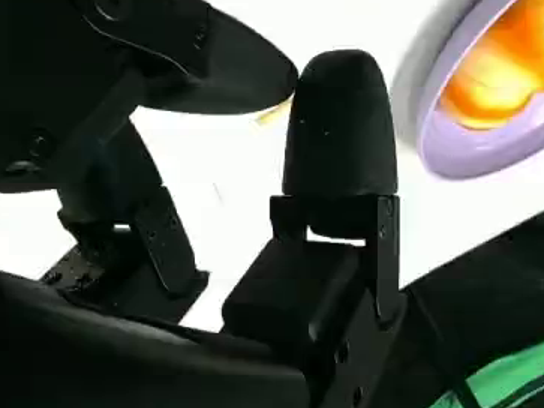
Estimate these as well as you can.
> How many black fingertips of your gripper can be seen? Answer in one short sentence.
Two black fingertips can be seen.
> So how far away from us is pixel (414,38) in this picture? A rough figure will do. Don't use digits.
thirty centimetres
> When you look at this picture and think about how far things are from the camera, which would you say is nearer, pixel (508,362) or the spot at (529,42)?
the spot at (529,42)
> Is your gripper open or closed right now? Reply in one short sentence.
My gripper looks closed or nearly closed, with its fingertips together.
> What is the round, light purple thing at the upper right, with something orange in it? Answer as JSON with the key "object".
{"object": "a dish, such as a plate or shallow bowl"}
